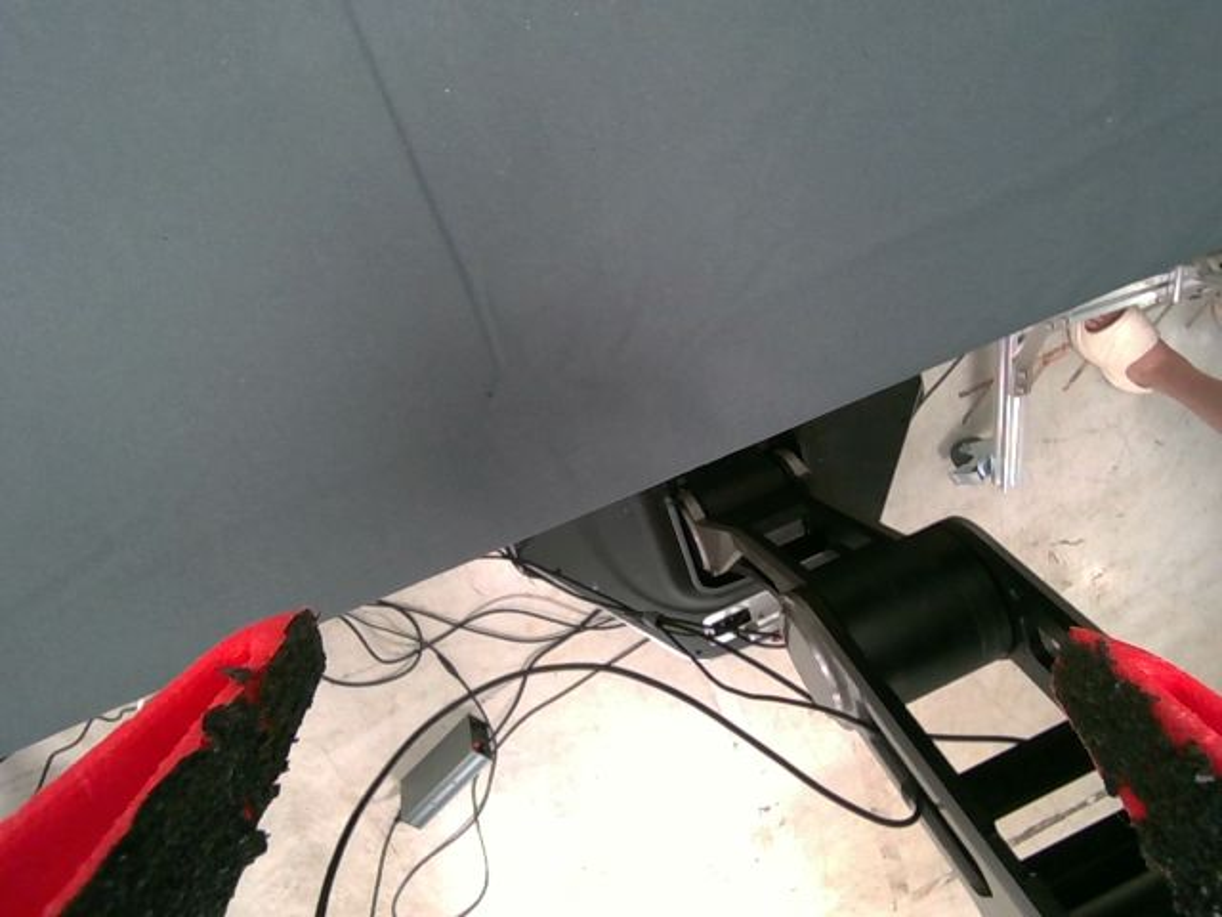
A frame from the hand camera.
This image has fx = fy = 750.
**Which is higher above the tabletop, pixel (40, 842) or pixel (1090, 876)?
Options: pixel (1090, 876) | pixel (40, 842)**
pixel (40, 842)

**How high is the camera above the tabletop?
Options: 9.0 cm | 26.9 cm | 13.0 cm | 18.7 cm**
26.9 cm

